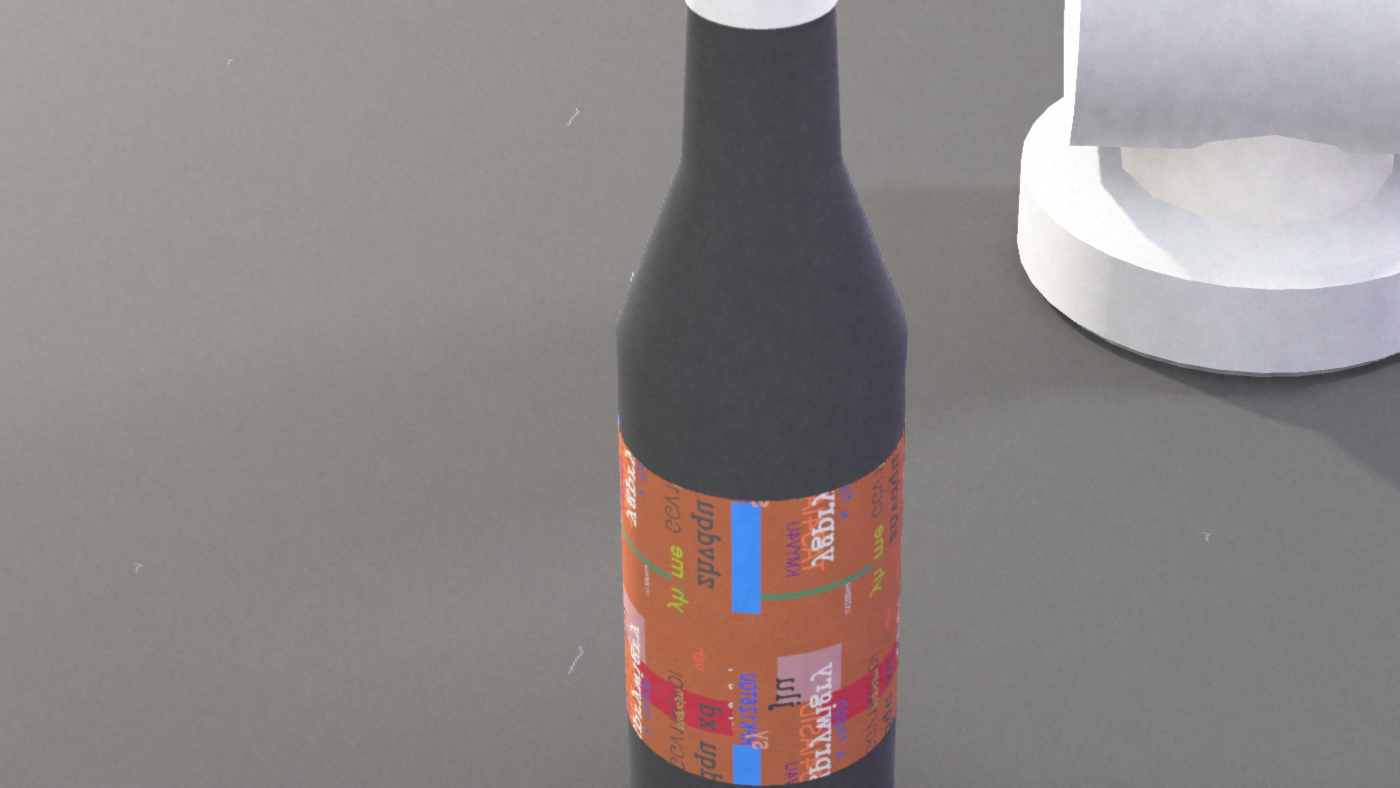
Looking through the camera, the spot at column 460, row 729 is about 0.779 meters away.
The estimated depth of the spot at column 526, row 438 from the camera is 0.880 meters.
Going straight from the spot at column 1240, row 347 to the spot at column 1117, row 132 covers 0.068 meters.
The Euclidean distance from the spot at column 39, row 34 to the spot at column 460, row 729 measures 0.395 meters.
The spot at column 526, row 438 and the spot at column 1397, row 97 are 0.250 meters apart.
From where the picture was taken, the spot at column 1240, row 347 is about 0.892 meters away.
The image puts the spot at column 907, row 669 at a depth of 0.796 meters.
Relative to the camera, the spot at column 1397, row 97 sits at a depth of 0.867 meters.
